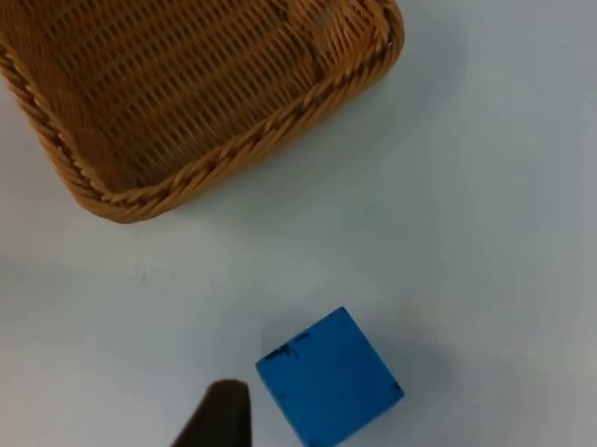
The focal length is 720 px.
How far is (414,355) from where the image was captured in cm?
37.9

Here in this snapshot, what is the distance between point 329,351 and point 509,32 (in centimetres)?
23.7

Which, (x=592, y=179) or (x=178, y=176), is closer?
(x=178, y=176)

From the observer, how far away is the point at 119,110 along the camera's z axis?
416 millimetres

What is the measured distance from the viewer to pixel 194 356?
1.246ft

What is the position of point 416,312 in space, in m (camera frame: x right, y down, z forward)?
(0.063, 0.048, 0.387)

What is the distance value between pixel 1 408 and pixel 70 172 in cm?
13.1

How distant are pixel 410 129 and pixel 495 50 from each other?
0.074 meters

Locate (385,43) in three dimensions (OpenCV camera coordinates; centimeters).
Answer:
(4.4, -9.2, 37.3)

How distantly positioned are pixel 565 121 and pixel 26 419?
1.109 feet

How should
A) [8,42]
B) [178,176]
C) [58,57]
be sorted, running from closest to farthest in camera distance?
1. [178,176]
2. [8,42]
3. [58,57]

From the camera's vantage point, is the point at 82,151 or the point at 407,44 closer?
the point at 82,151

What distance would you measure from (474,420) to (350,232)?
4.60 inches

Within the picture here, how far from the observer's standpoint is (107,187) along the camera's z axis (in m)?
0.342

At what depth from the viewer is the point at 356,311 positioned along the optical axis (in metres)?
0.387

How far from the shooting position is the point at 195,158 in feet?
1.336

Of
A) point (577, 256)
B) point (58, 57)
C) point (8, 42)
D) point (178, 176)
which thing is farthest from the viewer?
point (58, 57)

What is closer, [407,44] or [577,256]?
[577,256]

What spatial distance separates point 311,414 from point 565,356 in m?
0.145

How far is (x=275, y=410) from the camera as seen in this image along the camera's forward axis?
370mm

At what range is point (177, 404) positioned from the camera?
1.219ft

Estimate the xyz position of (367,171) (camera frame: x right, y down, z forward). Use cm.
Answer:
(3.9, -3.0, 41.5)

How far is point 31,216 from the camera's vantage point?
407 mm
